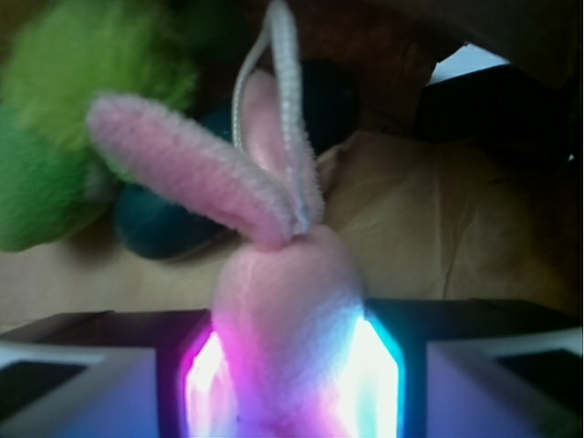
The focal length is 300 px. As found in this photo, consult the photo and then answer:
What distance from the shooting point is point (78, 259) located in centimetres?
7.9

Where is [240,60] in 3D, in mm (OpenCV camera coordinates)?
(-10, -42, 76)

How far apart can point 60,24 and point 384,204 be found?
80 millimetres

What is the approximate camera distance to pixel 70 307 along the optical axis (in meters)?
0.077

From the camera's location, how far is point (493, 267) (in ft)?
0.239

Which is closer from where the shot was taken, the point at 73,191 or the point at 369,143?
the point at 73,191

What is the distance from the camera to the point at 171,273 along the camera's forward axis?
79 millimetres

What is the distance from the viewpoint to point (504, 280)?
7.1 cm

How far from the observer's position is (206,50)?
66 mm

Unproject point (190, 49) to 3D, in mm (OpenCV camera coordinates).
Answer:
(-18, -36, 61)

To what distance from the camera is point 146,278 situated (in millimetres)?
79

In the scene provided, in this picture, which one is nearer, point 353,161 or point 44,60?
point 44,60

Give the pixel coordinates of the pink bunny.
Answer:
[283, 309]

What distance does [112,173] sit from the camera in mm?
66

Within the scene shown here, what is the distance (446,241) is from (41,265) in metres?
0.109

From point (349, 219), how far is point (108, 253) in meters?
0.065

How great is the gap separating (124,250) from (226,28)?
62 mm
